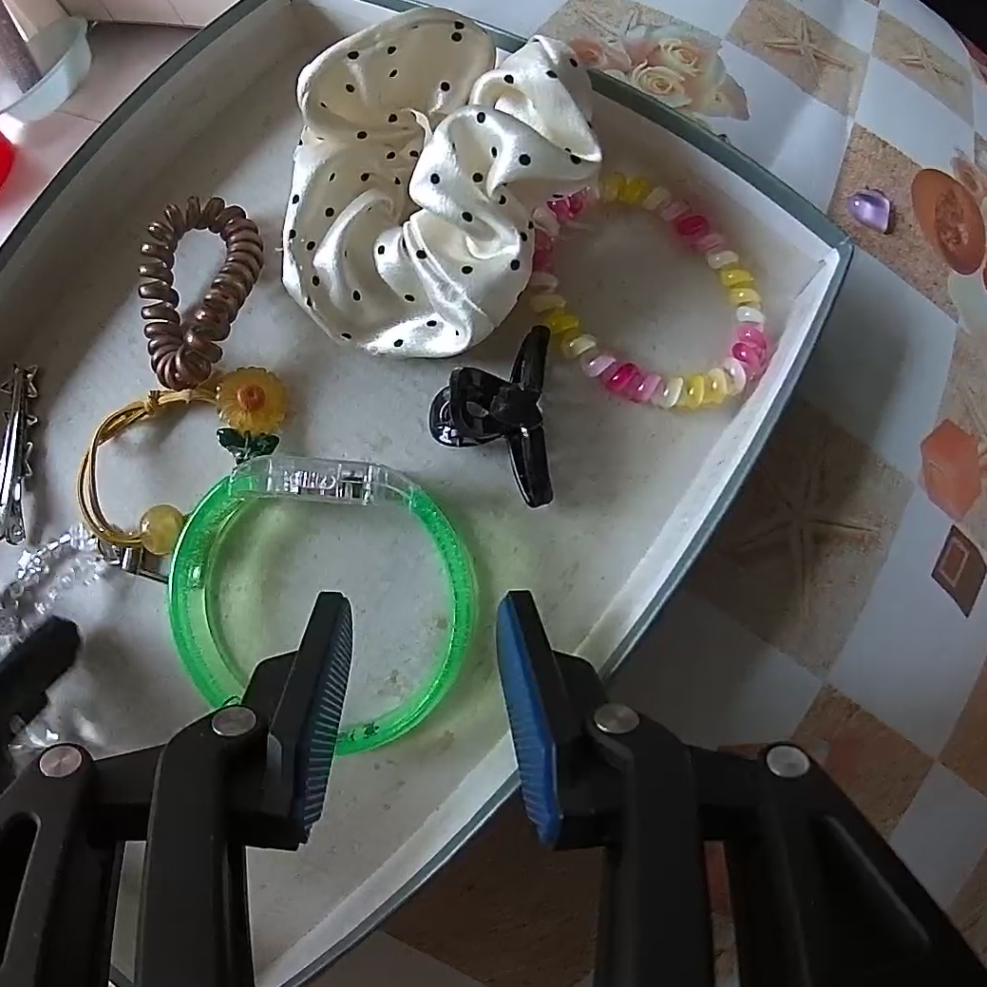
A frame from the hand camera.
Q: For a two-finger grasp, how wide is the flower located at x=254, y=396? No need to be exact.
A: Around 20 millimetres
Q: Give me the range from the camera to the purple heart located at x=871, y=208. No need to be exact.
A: Around 146 millimetres
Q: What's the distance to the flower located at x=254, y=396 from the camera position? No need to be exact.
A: Around 149 millimetres
